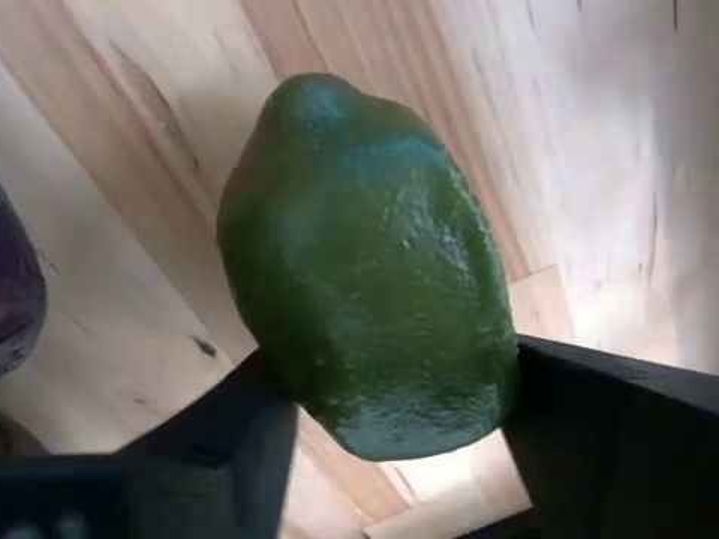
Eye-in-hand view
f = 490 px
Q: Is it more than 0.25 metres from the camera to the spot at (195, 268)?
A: No
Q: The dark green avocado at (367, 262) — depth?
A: About 0.07 metres
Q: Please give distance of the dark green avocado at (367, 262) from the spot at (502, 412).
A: About 0.04 metres
